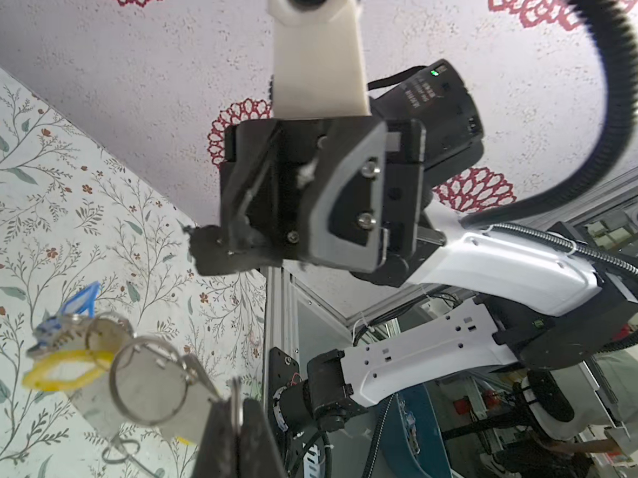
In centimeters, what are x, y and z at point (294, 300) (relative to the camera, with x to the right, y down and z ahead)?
(-6.3, 12.7, 82.0)

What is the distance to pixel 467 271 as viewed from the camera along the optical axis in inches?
13.92

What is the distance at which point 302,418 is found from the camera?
0.581m

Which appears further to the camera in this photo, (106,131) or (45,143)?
(106,131)

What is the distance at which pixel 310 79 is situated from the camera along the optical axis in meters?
0.184

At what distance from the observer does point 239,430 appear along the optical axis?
8.0cm

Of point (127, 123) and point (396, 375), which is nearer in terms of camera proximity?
point (396, 375)

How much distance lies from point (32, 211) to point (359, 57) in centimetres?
45.3

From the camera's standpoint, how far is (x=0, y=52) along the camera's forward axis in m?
0.498

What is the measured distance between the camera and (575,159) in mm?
747

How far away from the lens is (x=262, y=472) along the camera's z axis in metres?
0.070

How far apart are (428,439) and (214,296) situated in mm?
573

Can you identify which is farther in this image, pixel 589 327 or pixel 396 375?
pixel 396 375

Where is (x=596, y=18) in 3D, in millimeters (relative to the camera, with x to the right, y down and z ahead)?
(98, -76, 155)

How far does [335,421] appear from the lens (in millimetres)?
563

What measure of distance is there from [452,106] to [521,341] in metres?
0.302

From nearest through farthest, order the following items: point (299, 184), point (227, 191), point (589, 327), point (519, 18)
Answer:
point (227, 191)
point (299, 184)
point (589, 327)
point (519, 18)

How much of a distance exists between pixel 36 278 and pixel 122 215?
0.570 ft

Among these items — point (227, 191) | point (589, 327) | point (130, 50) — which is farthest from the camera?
point (130, 50)

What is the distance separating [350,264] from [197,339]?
449mm

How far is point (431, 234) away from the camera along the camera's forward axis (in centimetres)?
32.9

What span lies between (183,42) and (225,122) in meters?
0.143

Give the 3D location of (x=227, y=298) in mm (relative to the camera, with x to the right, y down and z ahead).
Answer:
(-168, 99, 640)
